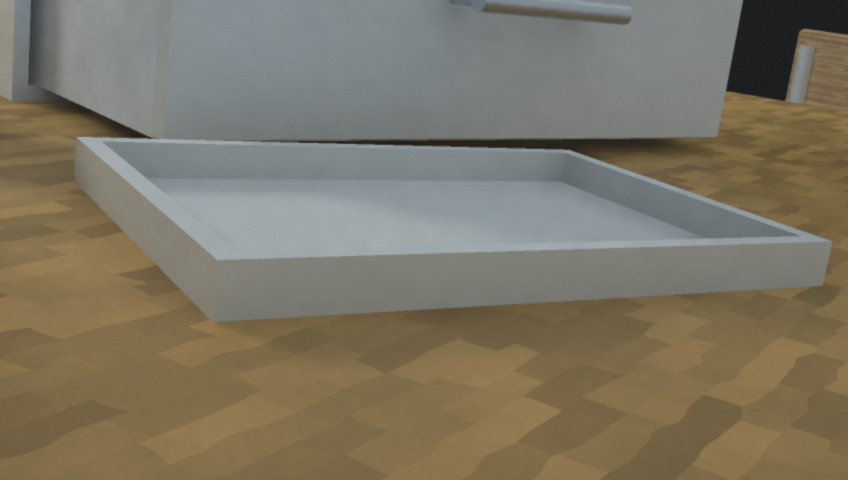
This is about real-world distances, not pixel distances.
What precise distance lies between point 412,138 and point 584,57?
4.94 inches

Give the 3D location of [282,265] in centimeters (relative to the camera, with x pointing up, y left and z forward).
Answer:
(-0.7, 3.8, 30.0)

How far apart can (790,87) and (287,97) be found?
1.736m

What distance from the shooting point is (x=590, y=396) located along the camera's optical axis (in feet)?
0.904

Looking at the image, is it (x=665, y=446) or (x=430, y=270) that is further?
(x=430, y=270)

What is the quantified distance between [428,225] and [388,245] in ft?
0.127

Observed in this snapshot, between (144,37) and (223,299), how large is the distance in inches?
9.18

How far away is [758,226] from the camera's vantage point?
1.409 ft

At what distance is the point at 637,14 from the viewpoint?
641 mm

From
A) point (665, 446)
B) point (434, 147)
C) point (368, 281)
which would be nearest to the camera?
point (665, 446)

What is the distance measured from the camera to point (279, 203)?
42.2cm

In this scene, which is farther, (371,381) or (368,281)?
(368,281)

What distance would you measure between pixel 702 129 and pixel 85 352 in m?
0.524

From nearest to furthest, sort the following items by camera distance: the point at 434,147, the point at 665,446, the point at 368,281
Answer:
the point at 665,446 → the point at 368,281 → the point at 434,147

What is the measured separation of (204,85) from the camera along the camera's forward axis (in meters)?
0.482

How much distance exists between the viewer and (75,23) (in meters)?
0.549

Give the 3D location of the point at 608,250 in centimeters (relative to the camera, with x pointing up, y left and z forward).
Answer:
(-0.3, -5.9, 35.6)

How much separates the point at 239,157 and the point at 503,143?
23.4 centimetres

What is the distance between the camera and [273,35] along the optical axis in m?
0.497

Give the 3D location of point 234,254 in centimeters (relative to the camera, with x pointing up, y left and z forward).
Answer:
(-0.4, 5.1, 29.7)

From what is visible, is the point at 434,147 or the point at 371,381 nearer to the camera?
the point at 371,381

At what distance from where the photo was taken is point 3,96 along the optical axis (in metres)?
0.596

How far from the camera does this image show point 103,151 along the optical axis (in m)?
0.405
